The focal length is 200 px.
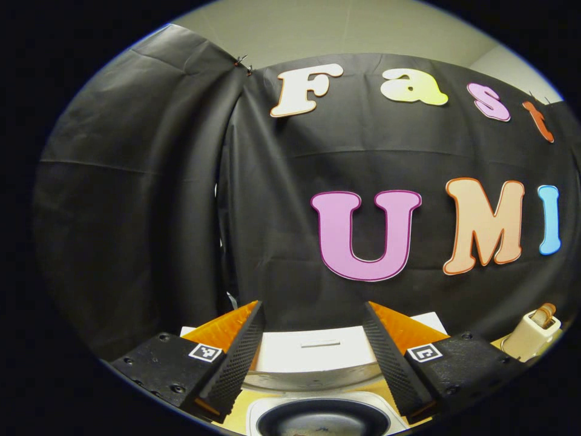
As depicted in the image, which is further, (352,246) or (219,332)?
(352,246)

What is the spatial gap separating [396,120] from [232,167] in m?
0.53

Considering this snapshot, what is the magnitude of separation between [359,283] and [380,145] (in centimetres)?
44.4

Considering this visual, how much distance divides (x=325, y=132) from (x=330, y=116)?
7.2 centimetres

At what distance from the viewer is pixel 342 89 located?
0.51 meters

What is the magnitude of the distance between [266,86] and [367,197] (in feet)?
2.26

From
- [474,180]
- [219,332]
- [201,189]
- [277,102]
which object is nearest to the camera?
[219,332]

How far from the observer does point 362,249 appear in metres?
0.49

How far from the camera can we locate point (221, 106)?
1.878 feet

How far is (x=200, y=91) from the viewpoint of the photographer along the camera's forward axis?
1.523ft

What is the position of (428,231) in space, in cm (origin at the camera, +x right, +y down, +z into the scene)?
(35.2, 3.7, 40.3)

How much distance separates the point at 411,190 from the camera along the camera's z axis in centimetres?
42.4

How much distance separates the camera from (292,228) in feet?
1.87

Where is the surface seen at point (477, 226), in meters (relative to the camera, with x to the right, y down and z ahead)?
(0.485, 0.022, 0.328)

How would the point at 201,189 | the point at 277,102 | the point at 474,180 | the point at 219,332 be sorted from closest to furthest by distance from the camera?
1. the point at 219,332
2. the point at 474,180
3. the point at 201,189
4. the point at 277,102

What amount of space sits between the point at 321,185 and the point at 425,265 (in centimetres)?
39.2

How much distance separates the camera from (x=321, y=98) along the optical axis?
551mm

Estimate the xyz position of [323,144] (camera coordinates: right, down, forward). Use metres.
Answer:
(0.095, -0.255, 0.544)

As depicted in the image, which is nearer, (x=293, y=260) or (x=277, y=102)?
(x=293, y=260)

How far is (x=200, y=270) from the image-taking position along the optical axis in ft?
1.61

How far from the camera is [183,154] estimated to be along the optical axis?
0.46 meters

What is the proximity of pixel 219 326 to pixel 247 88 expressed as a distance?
928mm

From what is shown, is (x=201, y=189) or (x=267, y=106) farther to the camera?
(x=267, y=106)
